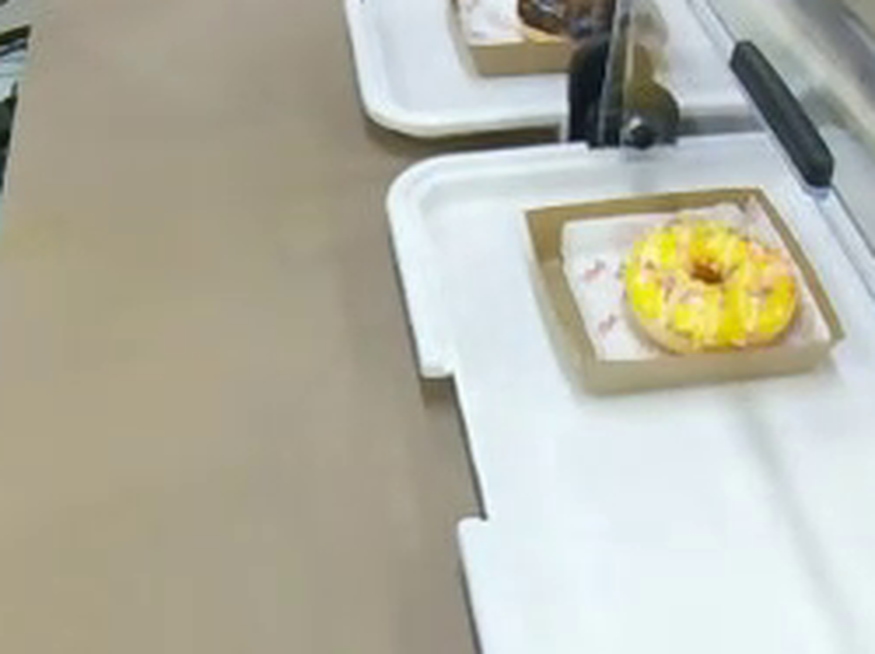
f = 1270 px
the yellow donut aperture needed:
0.093 meters
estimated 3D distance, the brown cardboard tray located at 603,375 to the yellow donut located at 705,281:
0.087 meters
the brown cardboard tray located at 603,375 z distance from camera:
0.633 meters
